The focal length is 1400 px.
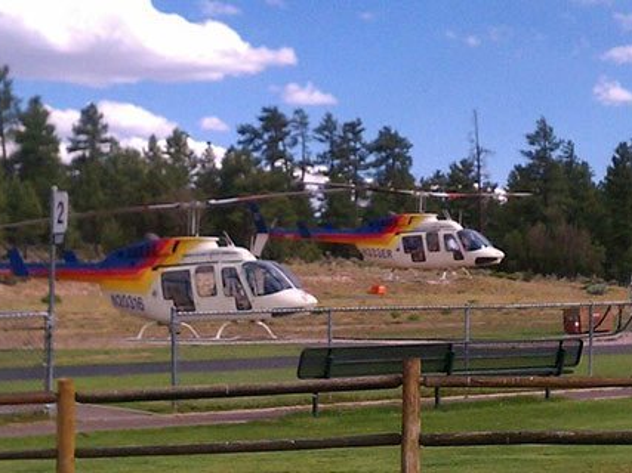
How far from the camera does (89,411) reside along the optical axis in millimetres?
18617

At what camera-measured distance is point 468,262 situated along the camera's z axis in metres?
55.2

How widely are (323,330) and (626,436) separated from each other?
31.1 metres

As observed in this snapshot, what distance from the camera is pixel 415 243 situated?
2205 inches

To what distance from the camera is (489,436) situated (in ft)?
32.1

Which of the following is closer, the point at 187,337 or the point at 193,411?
the point at 193,411

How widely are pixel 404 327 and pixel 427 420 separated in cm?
2368

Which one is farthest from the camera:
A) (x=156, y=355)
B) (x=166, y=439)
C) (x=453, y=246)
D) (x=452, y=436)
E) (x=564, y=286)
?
(x=564, y=286)

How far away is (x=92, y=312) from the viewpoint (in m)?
50.5

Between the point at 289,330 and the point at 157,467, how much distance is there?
27232 millimetres

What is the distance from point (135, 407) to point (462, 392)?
4.87 m

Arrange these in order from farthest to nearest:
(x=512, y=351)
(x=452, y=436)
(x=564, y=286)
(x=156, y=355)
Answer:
(x=564, y=286) > (x=156, y=355) > (x=512, y=351) > (x=452, y=436)

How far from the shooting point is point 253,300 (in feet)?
112

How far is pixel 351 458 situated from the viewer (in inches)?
532

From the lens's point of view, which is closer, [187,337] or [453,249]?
[187,337]

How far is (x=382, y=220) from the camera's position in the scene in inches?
2290

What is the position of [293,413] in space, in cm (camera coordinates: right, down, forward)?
(-30, 239, 1888)

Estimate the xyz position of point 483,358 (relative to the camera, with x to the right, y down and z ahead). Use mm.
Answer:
(2364, 1727, 19671)

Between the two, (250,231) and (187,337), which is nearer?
(187,337)

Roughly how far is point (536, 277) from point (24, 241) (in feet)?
101

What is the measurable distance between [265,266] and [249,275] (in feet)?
1.61

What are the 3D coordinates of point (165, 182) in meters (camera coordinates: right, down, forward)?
(-7.90, -2.83, 73.34)

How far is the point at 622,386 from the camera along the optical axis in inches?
407
